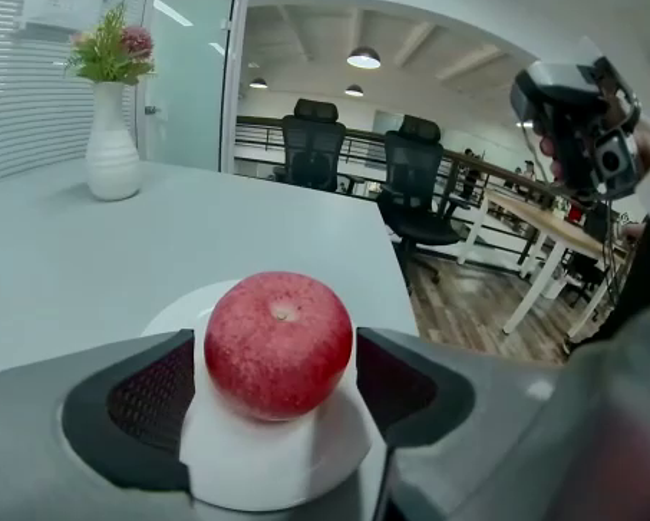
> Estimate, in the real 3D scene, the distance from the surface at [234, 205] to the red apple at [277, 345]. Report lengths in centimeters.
Straight line: 33.9 centimeters.
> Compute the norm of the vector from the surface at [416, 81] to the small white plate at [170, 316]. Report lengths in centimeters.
I'd say 539.0 centimeters.
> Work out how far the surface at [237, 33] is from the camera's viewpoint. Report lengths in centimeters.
Roughly 107.5 centimeters.
